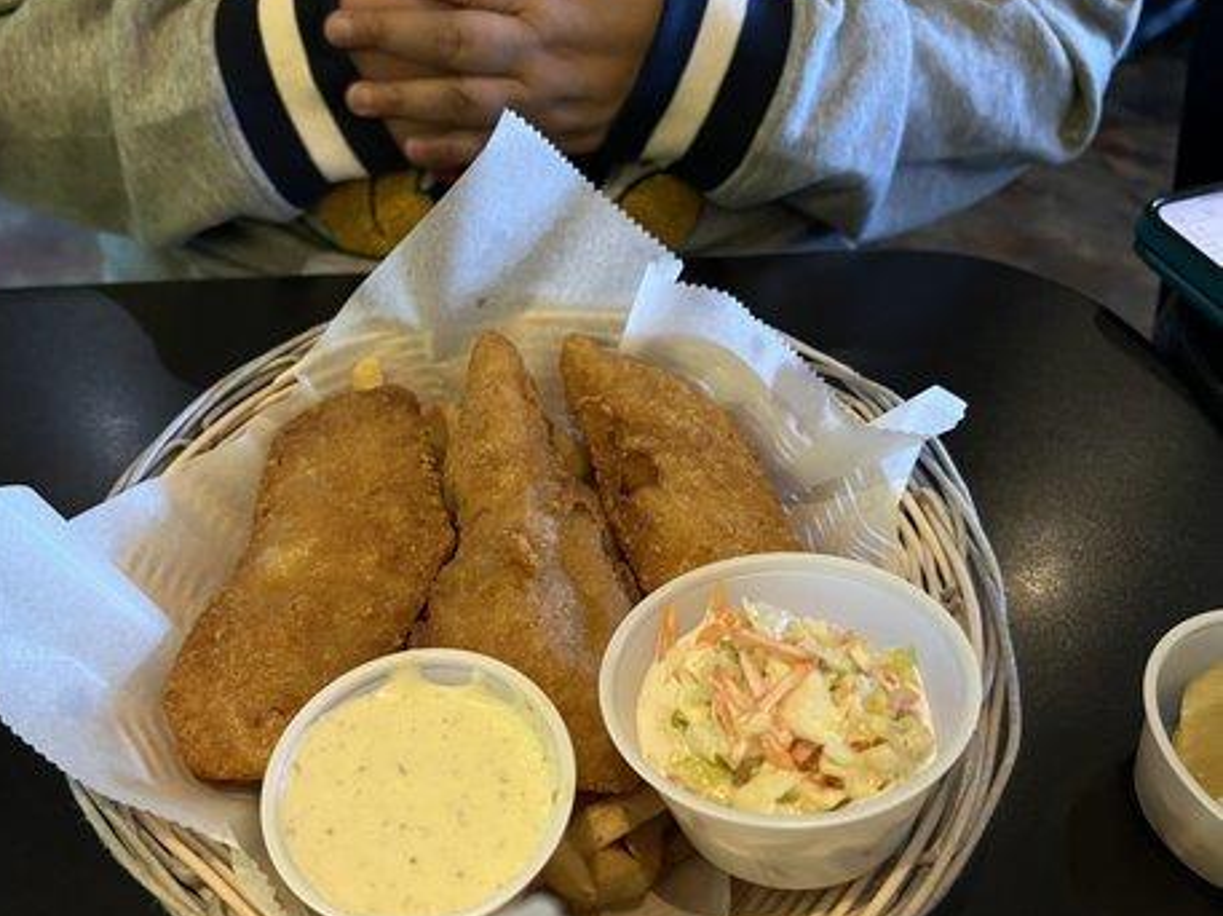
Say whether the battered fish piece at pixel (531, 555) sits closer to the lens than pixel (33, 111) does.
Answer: yes
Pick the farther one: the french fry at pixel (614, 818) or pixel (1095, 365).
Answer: pixel (1095, 365)
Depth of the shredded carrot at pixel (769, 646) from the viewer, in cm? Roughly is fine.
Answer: 56
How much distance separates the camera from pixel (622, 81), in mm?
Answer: 720
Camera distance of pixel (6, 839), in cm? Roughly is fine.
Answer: 58
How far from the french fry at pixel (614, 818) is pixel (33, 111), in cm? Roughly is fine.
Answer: 35
